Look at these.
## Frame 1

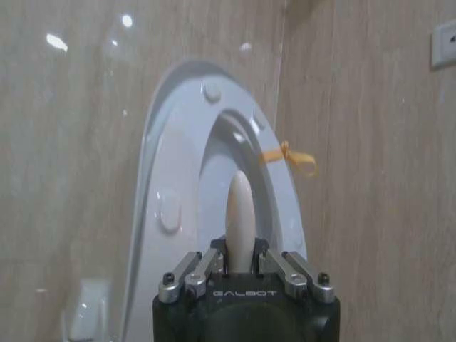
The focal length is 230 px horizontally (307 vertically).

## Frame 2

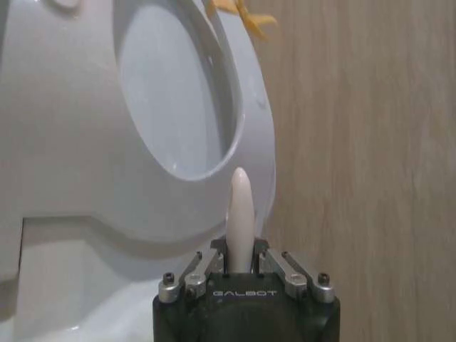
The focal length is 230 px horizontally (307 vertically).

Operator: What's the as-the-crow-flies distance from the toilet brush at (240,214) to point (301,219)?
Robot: roughly 0.544 m
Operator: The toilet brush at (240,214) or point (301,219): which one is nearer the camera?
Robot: the toilet brush at (240,214)
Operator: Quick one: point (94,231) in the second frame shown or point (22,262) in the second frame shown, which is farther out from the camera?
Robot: point (94,231) in the second frame shown
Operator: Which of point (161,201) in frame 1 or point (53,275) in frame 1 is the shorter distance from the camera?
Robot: point (161,201) in frame 1
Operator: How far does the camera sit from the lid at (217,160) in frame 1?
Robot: roughly 0.485 m
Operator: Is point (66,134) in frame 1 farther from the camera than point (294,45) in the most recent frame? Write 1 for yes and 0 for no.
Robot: 0
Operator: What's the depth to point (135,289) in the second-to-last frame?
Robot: roughly 0.269 m
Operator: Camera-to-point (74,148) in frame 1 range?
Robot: roughly 0.512 m
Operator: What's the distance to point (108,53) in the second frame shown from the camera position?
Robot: roughly 0.231 m
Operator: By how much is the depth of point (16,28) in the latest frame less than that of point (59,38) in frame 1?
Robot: 0.330 m
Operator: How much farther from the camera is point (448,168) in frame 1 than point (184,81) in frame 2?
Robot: 0.157 m
